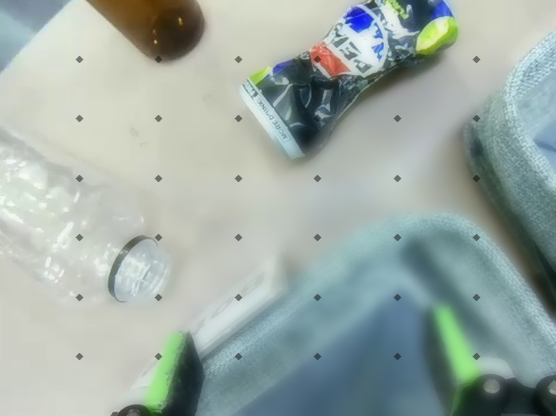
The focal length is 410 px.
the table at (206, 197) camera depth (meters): 0.265
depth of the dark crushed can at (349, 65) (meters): 0.213
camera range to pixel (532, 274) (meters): 0.219
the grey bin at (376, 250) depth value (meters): 0.171
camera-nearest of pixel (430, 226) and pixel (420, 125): pixel (430, 226)
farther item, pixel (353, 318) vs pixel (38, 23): pixel (38, 23)
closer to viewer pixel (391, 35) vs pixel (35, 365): pixel (391, 35)
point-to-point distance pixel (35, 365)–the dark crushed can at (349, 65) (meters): 0.315
